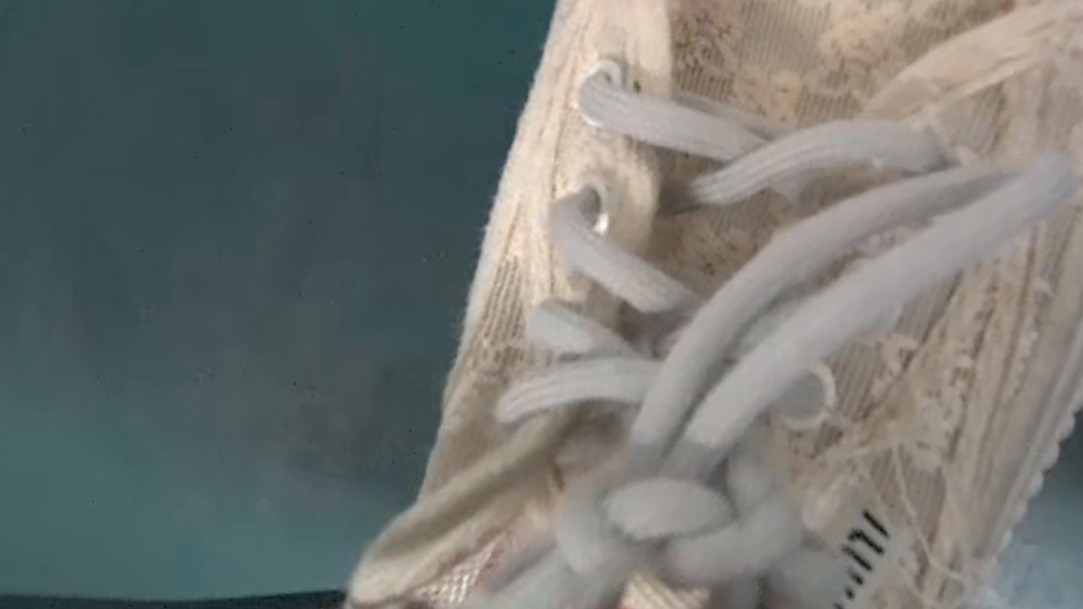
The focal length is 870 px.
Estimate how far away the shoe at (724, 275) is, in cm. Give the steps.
Real size ≈ 8.7 cm
Edges: (503, 174), (1065, 433)
Size in pixels = √((1065 − 503)² + (433 − 174)²) = 619 px
Distance = focal length × real size ÷ size in pixels = 870 × 8.7 ÷ 619 = 12.2 cm
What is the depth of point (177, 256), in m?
0.235
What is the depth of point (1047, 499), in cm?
15.4
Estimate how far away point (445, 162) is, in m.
0.203
